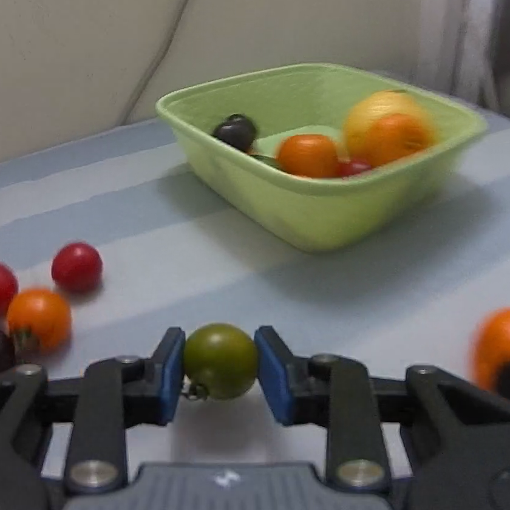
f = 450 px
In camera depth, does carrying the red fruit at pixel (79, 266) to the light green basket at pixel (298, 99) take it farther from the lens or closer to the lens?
Farther.
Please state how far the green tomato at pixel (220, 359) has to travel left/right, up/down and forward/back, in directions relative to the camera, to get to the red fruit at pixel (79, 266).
6.9cm to the left, 2.3cm up and 7.5cm forward.
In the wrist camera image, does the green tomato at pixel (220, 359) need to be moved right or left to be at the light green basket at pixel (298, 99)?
Right.
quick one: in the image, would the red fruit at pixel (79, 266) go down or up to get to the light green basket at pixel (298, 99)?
Up.
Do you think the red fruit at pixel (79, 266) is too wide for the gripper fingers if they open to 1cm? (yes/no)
Yes.
